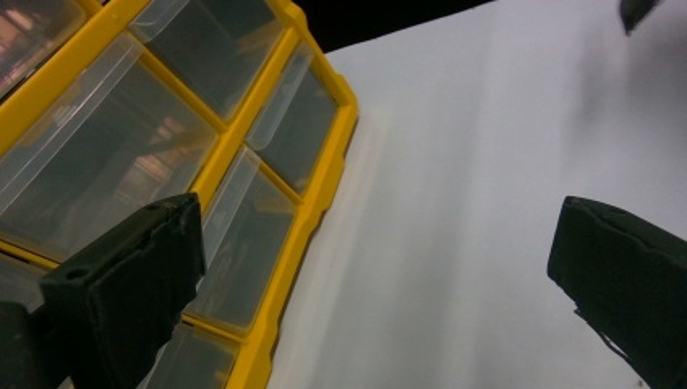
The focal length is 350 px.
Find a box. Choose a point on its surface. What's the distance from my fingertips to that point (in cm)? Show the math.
Where the fingertips would meet: pixel (375, 215), depth ≈ 11.2 cm
Box: pixel (112, 149), depth ≈ 18.8 cm
Ahead = object depth - fingertip depth = 18.8 - 11.2 = 7.6 cm
Right of the fingertips ≈ -13.4 cm
Down from the fingertips ≈ -3.0 cm
Straight-line distance = √(ahead² + right² + down²) = √(7.6² + (-13.4)² + (-3.0)²) = 15.7 cm
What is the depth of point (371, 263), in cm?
27.0
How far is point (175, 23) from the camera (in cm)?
21.7
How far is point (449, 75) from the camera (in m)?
0.351
